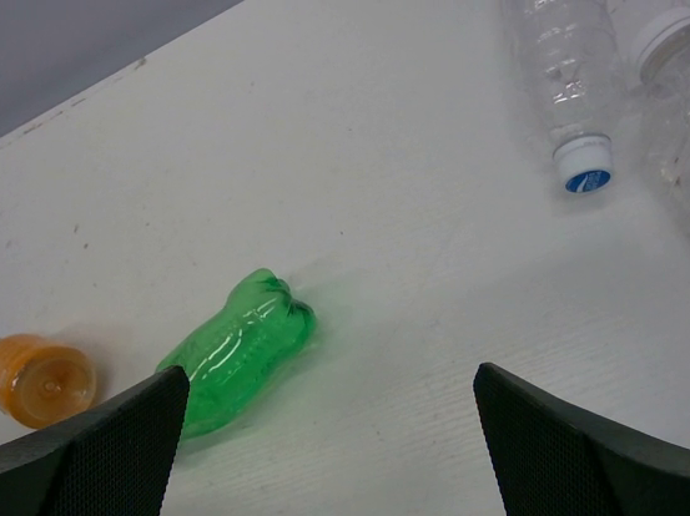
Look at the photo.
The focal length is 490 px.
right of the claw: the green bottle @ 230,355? nope
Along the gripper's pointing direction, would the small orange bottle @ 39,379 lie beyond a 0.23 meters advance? nope
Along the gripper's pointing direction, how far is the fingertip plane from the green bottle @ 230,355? Close to 0.099 meters.
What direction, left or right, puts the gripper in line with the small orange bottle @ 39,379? My answer: left.
